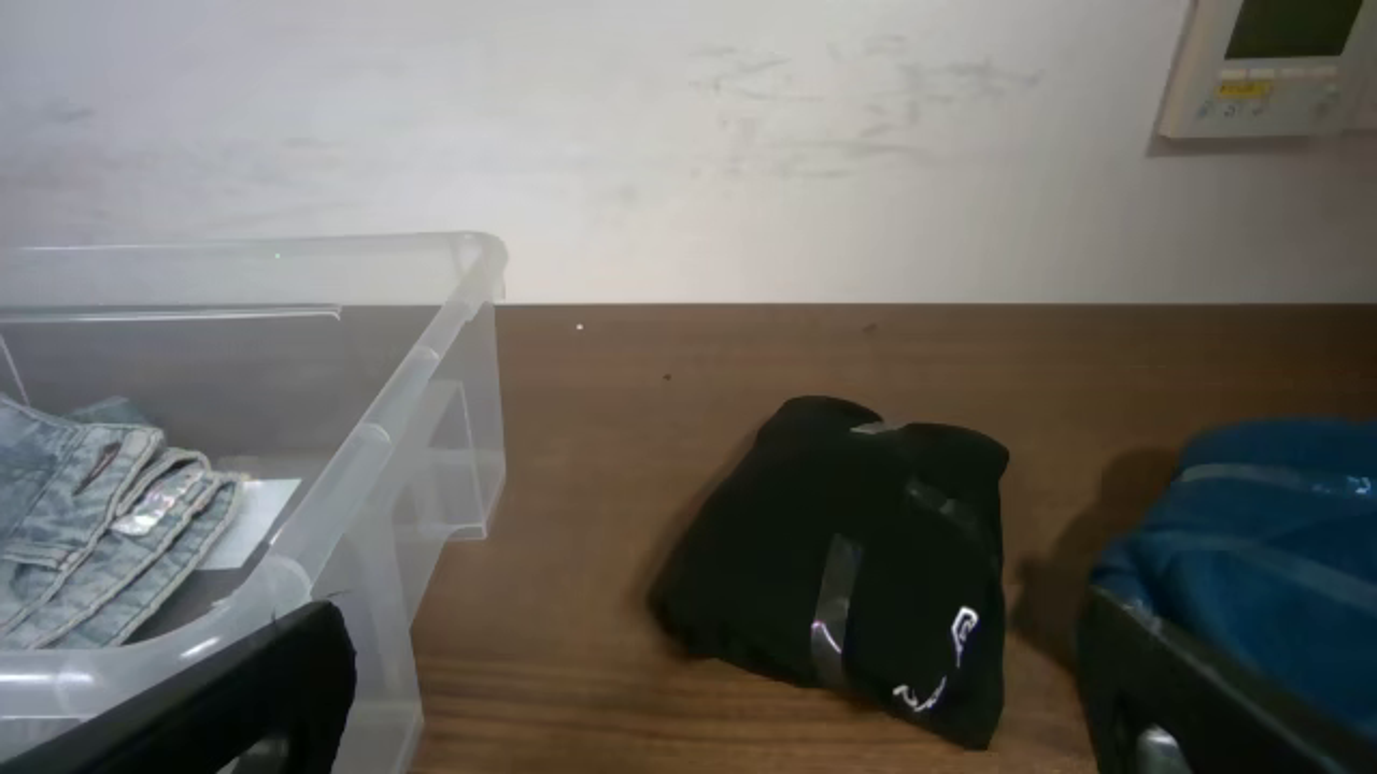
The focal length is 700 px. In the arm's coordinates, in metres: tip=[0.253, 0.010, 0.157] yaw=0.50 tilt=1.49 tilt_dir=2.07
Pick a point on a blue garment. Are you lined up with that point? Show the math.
Blue garment: pixel (1244, 560)
Going straight down, the gripper lands: below the picture
Offset right in the picture ≈ 0.214 m
Offset up in the picture ≈ 0.135 m
Picture right, in the arm's axes = (cos(yaw), sin(yaw)) = (cos(0.50), sin(0.50)) = (0.878, 0.479)
Picture up, in the arm's axes = (-sin(yaw), cos(yaw)) = (-0.479, 0.878)
Move = offset right * picture right + offset up * picture up = 0.214 * (0.878, 0.479) + 0.135 * (-0.479, 0.878) = (0.123, 0.221) m
New position = tip + move = (0.253, 0.010) + (0.123, 0.221) = (0.376, 0.231) m
Distance to move = sqrt(0.123^2 + 0.221^2) = 0.253 m
Lined up (within 0.02 m)? 0.253 >= 0.02, so no
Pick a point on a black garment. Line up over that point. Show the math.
Black garment: pixel (891, 486)
Going straight down, the gripper lands: below the picture
Offset right in the picture ≈ 0.089 m
Offset up in the picture ≈ 0.182 m
Picture right, in the arm's axes = (cos(yaw), sin(yaw)) = (cos(0.50), sin(0.50)) = (0.878, 0.479)
Picture up, in the arm's axes = (-sin(yaw), cos(yaw)) = (-0.479, 0.878)
Move = offset right * picture right + offset up * picture up = 0.089 * (0.878, 0.479) + 0.182 * (-0.479, 0.878) = (-0.009, 0.202) m
New position = tip + move = (0.253, 0.010) + (-0.009, 0.202) = (0.244, 0.212) m
Distance to move = sqrt((-0.009)^2 + 0.202^2) = 0.202 m
Lined up before moving (within 0.02 m)? 0.202 >= 0.02, so no
